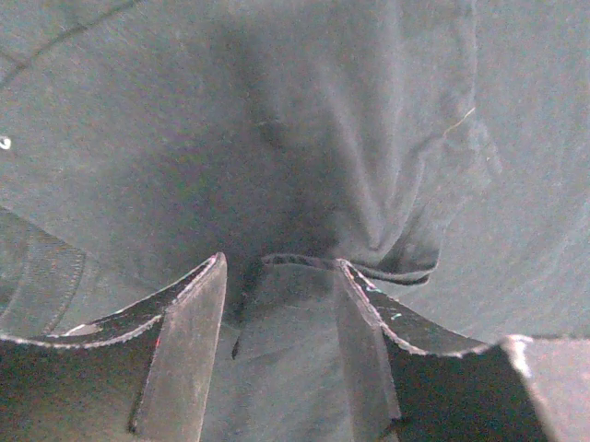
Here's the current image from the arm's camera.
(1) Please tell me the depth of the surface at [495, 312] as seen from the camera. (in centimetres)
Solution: Roughly 26.4 centimetres from the viewpoint.
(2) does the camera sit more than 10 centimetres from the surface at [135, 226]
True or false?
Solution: True.
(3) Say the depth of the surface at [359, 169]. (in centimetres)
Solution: It's about 18.9 centimetres away.
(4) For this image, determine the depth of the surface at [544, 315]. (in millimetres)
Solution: I'd estimate 289 millimetres.
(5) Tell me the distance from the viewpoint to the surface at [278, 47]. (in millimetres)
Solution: 158 millimetres, roughly.
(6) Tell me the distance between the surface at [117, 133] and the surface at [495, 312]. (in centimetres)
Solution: Somewhere around 27.0 centimetres.
